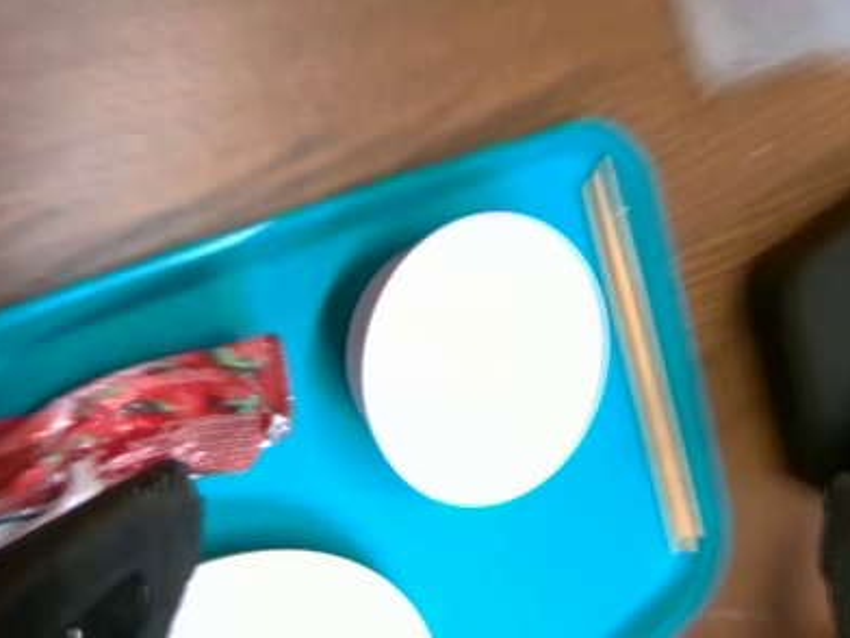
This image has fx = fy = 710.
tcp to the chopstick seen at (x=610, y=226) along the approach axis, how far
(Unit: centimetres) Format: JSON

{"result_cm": 29.2}

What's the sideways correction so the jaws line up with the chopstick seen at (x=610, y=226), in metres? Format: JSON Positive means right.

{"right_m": 0.054}

